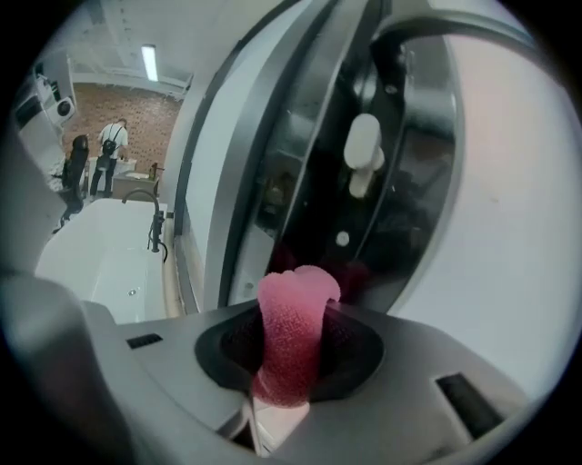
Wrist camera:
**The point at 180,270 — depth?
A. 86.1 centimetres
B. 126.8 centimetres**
A

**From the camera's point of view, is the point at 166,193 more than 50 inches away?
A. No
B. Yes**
B

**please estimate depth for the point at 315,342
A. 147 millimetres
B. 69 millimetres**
B

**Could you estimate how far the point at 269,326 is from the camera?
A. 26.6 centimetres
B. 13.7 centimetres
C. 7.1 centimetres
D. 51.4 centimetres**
C

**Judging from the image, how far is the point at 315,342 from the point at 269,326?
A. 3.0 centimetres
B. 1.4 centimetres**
A

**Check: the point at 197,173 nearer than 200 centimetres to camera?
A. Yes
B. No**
A

